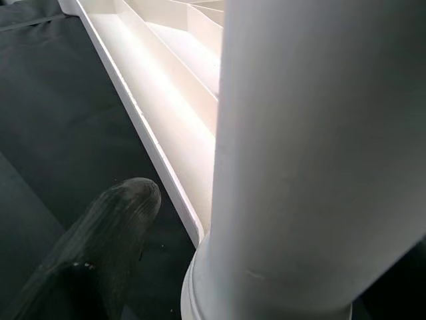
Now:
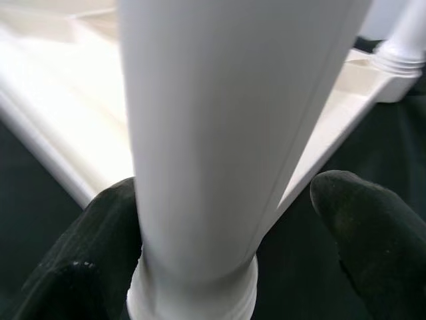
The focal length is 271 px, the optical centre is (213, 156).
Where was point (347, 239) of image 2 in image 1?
on the gripper
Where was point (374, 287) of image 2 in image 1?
out of view
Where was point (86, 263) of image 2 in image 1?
on the gripper
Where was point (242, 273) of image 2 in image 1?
on the gripper
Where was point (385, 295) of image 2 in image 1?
out of view
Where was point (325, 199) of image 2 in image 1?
on the gripper
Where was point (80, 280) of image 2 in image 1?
on the gripper
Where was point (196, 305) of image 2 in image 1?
out of view
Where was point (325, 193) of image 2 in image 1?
on the gripper
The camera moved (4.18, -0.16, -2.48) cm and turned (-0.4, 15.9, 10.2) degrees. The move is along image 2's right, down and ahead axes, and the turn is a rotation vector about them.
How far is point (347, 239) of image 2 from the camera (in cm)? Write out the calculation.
Same point in image 1: it moves with the camera, so can't triangulate
Depth by eye ≈ 7.3 cm
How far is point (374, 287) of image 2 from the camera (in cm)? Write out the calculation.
Same point in image 1: out of view, so can't triangulate
Depth by eye ≈ 6.5 cm
